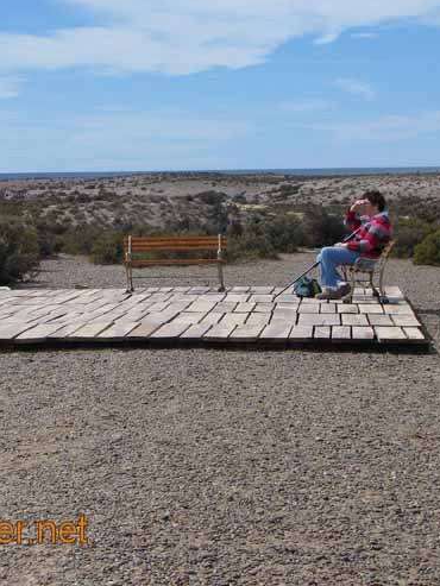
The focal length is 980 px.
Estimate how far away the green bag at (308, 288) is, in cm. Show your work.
Edge pixels: (293, 287), (320, 287)
True size ≈ 33.9 cm
Apparent size = 320 − 293 = 27 px
Distance = focal length × true size / apparent size = 980 × 33.9 / 27 = 1230.4 cm
